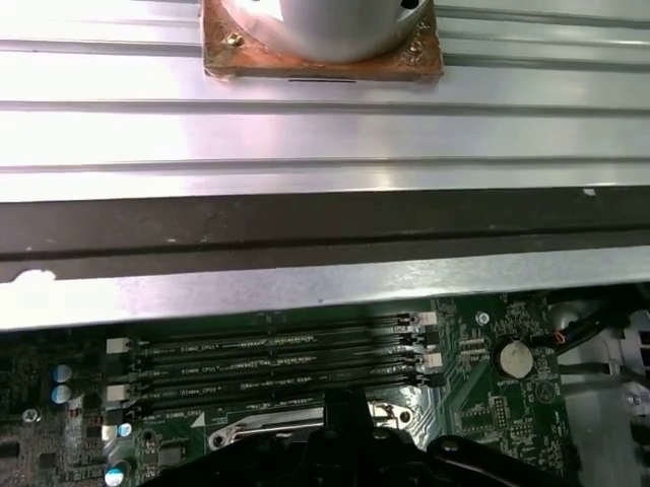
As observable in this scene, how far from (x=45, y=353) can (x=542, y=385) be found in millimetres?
259

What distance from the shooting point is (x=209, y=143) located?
9.56 inches

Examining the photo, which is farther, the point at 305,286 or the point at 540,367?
the point at 540,367

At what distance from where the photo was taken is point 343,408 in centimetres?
13.1

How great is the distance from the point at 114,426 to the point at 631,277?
0.662ft

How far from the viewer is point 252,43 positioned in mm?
250

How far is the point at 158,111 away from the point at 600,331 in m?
0.301

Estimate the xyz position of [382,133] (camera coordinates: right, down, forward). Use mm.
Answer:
(39, -75, 264)

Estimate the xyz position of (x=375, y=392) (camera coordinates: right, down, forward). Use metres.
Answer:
(0.027, 0.075, 0.208)

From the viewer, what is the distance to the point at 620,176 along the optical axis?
288 mm

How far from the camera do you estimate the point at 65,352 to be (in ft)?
0.617

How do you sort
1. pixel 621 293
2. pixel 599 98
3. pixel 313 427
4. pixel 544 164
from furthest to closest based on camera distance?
pixel 599 98
pixel 544 164
pixel 621 293
pixel 313 427

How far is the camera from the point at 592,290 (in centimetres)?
25.7

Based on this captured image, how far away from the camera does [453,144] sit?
27.1cm

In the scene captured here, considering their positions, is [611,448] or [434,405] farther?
[611,448]

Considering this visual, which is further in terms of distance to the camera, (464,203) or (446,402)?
(446,402)

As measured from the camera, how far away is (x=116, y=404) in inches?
6.85

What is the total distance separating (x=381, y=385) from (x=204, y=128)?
0.590ft

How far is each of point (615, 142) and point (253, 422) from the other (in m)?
0.314

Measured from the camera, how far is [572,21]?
1.015 feet

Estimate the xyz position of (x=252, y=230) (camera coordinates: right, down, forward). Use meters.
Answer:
(-0.011, -0.003, 0.062)

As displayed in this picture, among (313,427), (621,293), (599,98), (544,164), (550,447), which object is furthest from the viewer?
(599,98)

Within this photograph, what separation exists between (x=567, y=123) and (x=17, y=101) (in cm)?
35.8
